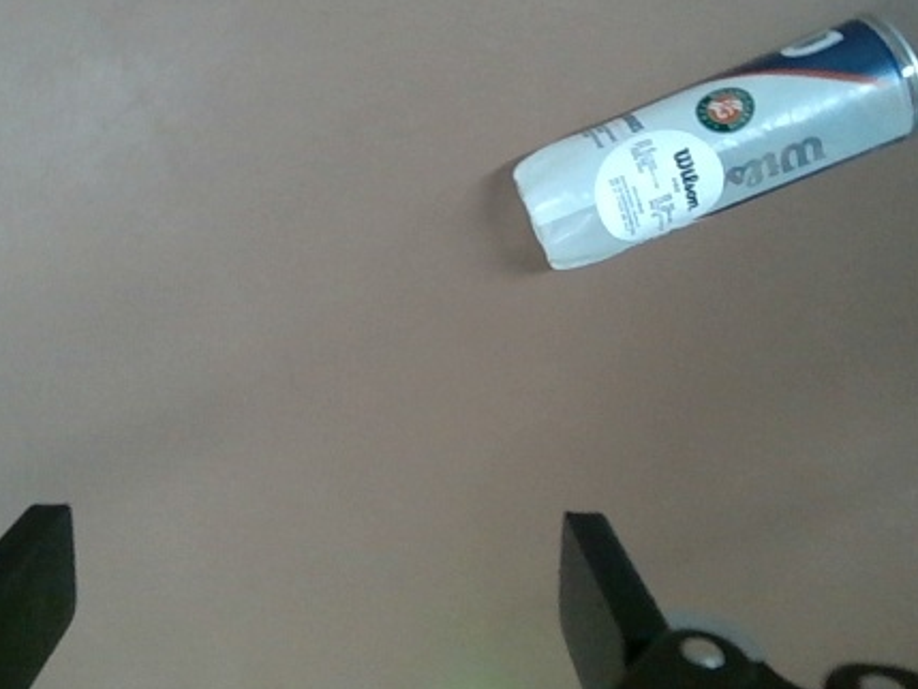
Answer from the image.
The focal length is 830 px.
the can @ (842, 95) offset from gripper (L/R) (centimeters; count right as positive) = 25.8
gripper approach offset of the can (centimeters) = 28.2
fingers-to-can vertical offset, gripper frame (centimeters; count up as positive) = 11.7
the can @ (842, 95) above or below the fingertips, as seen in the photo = above
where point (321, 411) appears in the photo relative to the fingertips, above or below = above
